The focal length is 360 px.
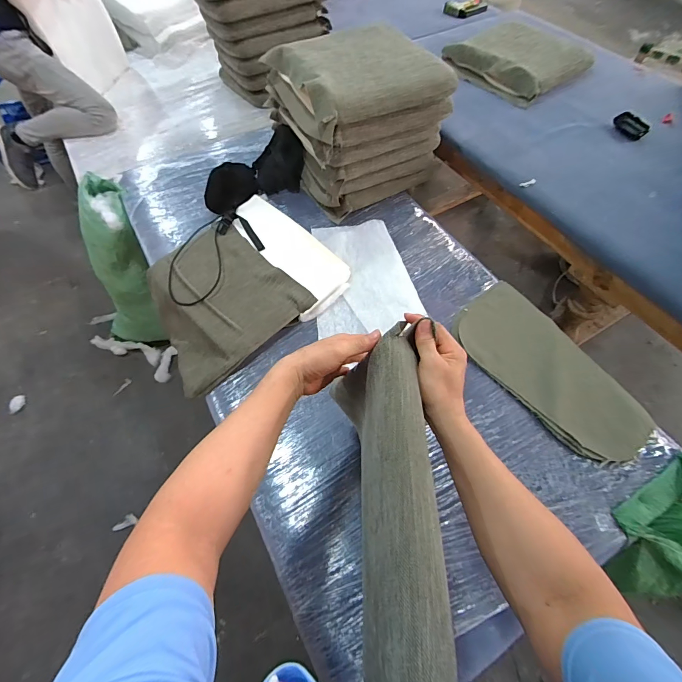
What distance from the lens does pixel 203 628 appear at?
0.26 metres

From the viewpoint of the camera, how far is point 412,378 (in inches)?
17.39

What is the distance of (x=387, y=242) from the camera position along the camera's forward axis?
1.11 meters

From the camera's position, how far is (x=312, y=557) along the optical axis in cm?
71.8

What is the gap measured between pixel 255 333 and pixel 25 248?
2.02 m

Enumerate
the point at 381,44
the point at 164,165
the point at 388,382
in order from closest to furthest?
the point at 388,382, the point at 381,44, the point at 164,165

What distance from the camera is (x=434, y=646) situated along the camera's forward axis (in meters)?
0.29

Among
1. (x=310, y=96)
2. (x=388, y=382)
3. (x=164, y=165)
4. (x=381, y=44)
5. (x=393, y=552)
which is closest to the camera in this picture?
(x=393, y=552)

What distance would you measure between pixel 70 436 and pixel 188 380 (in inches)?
40.87

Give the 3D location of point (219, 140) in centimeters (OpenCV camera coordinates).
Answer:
(-51.3, -84.9, 150.4)

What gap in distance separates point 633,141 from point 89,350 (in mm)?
2334

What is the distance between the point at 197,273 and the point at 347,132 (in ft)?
1.84

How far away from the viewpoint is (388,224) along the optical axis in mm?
1215

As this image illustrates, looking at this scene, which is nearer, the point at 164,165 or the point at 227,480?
the point at 227,480

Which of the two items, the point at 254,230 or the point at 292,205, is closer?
the point at 254,230

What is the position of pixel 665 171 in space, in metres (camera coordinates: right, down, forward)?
(0.991, -0.517, 1.087)

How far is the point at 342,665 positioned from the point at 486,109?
1.71 metres

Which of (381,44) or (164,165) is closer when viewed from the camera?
(381,44)

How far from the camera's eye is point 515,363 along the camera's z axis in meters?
0.89

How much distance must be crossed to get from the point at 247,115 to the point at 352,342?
1.59 metres

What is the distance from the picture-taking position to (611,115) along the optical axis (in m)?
1.24

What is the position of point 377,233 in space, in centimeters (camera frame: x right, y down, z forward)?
(11.6, -33.9, 112.3)

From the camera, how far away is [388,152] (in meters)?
1.11
